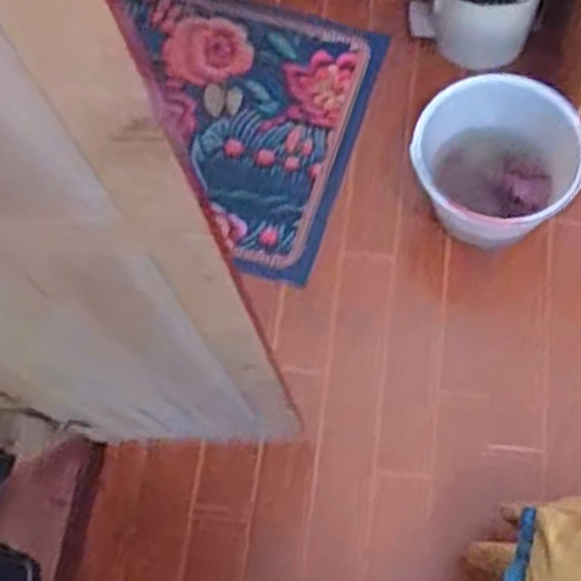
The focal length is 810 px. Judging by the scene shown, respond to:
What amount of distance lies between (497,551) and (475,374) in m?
0.340

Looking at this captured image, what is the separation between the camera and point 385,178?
1539 mm

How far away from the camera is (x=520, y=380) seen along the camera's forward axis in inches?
53.75

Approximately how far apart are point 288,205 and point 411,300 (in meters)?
0.294

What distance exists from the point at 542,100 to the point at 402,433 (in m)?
0.610

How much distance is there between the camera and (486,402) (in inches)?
53.73

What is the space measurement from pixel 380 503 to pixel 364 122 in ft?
2.375

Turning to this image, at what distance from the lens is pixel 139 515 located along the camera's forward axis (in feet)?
4.508

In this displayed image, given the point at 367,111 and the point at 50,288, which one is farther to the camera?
the point at 367,111

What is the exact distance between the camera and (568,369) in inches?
53.39

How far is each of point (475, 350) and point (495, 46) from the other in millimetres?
599

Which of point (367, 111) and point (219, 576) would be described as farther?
point (367, 111)

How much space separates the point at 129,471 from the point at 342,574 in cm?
39.7

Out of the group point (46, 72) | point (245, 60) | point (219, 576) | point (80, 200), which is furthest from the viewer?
point (245, 60)

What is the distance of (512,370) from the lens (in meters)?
1.377

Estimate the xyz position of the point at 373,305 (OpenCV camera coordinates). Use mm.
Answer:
(154, 28, 1477)

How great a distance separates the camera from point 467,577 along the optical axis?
4.196 feet

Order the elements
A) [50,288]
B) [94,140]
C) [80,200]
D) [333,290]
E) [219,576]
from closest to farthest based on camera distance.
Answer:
[94,140] < [80,200] < [50,288] < [219,576] < [333,290]

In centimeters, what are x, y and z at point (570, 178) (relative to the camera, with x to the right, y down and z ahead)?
(48.1, -19.3, 134.6)

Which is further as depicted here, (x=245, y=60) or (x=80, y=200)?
(x=245, y=60)

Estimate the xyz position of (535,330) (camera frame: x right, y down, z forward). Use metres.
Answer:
(0.435, 0.071, 1.388)

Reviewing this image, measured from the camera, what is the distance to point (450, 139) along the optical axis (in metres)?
1.379

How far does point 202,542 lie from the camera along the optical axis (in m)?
1.348
